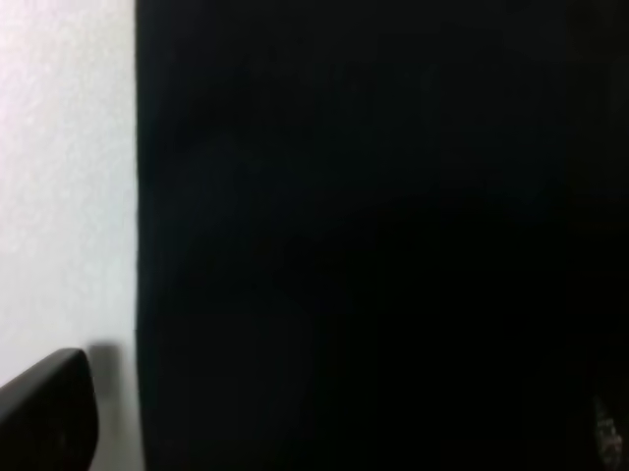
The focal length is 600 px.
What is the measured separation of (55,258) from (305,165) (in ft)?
0.18

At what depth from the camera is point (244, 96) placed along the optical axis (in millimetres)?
125

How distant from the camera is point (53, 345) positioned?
126 mm

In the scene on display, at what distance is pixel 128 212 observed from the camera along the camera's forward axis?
5.01 inches

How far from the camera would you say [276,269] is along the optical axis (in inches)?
4.87

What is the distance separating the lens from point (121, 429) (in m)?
0.13

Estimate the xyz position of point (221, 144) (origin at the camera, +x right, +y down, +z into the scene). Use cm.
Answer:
(-1.9, -1.8, 12.4)

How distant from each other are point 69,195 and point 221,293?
37 mm

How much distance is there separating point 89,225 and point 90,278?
0.44 inches

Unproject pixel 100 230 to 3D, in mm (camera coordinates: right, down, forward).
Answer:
(-45, 0, 126)

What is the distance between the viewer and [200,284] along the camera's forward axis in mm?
122

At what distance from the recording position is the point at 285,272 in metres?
0.12

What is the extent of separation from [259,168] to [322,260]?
0.02 m

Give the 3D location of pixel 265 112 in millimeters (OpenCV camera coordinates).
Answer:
(-10, -25, 126)

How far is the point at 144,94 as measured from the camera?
12.4 centimetres

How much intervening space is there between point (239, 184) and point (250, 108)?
0.054 feet

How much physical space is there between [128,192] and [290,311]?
42mm

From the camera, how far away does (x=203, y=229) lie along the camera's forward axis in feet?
0.40
